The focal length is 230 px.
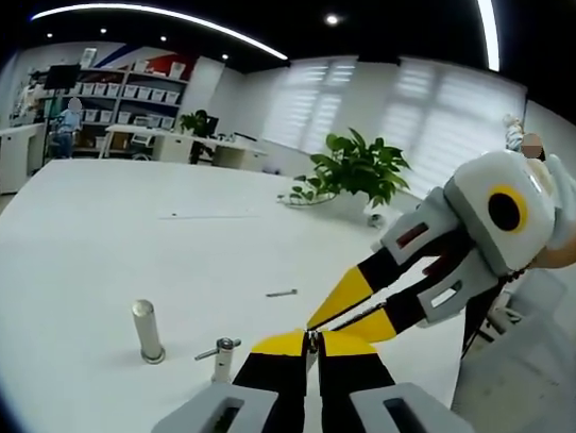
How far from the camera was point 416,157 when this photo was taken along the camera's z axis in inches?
86.64

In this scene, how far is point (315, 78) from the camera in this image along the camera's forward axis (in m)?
3.380

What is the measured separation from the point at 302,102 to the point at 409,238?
12.971 ft

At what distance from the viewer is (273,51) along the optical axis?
11.215 ft

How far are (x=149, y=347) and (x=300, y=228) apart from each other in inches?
20.15

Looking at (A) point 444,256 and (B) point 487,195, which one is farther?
(A) point 444,256

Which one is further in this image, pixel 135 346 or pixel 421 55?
pixel 421 55

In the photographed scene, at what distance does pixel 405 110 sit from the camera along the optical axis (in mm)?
2278

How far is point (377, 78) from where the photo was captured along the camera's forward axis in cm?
253.5

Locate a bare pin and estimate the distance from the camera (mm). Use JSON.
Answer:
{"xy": [147, 330], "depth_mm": 140}

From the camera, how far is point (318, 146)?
3245 mm

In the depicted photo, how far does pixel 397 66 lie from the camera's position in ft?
7.560

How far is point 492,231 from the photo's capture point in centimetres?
9.0

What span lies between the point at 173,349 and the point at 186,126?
3.474m

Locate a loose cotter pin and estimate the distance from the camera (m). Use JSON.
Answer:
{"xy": [281, 292], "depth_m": 0.327}

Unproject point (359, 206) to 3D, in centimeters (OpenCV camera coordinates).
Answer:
(28.9, -4.1, 87.9)

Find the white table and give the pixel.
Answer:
(92, 239)

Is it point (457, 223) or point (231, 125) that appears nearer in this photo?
point (457, 223)

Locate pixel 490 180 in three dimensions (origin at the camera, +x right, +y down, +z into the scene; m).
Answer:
(0.105, -0.022, 0.081)

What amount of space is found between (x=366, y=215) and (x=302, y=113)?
300.4 centimetres
